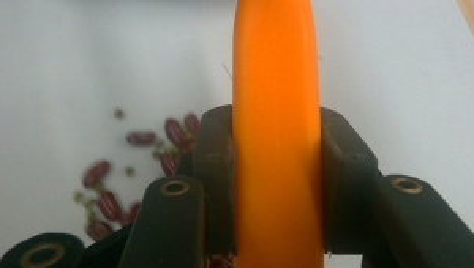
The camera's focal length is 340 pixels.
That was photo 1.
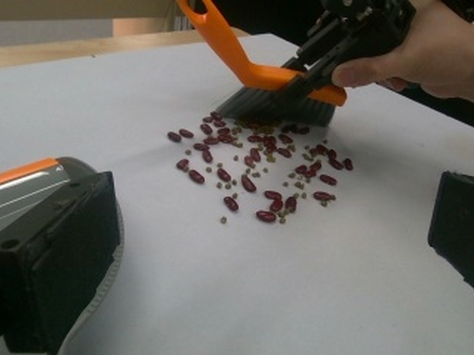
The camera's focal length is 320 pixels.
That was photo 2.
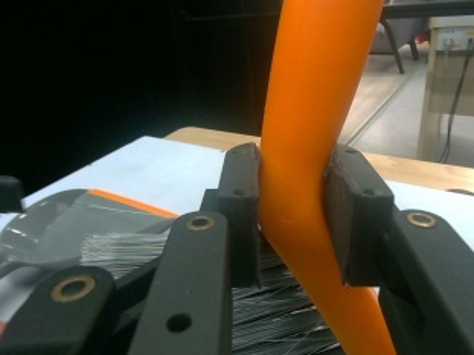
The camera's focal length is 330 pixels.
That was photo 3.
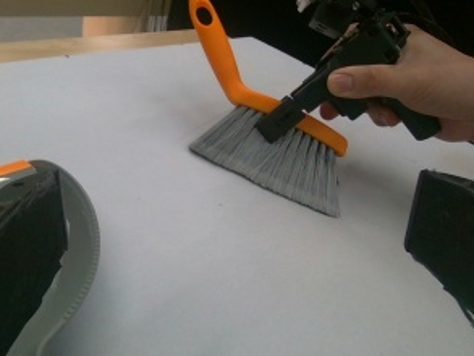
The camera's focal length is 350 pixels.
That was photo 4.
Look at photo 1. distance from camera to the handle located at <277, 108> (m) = 0.07
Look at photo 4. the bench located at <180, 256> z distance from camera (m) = 0.23
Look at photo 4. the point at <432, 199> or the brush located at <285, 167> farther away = brush located at <285, 167>
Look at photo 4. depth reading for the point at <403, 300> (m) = 0.26
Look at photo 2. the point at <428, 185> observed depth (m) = 0.35
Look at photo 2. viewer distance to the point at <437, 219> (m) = 0.09
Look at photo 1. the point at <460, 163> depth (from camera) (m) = 0.25
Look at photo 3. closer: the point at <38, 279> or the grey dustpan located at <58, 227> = point at <38, 279>
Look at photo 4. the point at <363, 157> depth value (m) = 0.42
